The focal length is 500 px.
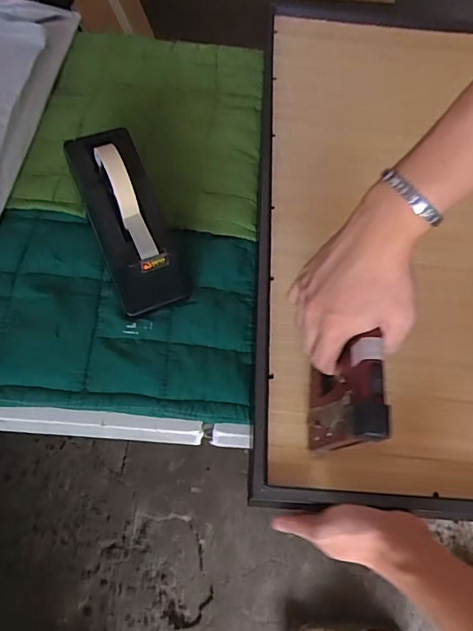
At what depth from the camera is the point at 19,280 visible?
574 mm

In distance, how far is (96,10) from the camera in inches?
59.45

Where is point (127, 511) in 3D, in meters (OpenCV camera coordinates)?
(-0.247, 0.442, 1.132)

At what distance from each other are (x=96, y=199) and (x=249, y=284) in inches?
7.82

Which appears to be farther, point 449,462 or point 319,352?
point 449,462

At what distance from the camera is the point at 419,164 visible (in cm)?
35.0

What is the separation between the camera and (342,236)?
39.6cm

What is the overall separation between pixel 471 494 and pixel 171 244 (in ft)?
1.371

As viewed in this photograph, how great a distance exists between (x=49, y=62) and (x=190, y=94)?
0.222 meters

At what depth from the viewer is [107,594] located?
1.046m

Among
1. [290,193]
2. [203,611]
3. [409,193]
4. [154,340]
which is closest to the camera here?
[409,193]

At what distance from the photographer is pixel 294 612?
3.409ft

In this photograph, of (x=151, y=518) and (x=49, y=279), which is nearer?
(x=49, y=279)

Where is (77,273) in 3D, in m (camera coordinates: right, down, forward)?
(-0.186, -0.049, 0.586)

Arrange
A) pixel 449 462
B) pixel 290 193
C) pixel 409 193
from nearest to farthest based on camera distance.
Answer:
pixel 409 193, pixel 449 462, pixel 290 193

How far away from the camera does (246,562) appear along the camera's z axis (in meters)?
1.097

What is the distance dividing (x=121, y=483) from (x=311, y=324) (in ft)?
2.911

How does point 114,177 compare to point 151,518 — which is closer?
point 114,177

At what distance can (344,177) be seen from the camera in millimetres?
700

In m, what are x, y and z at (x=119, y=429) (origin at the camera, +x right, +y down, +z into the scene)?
(-0.119, 0.117, 0.510)

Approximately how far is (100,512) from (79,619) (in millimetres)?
206

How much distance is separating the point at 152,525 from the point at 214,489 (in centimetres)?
15.9

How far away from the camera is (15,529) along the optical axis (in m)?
1.095
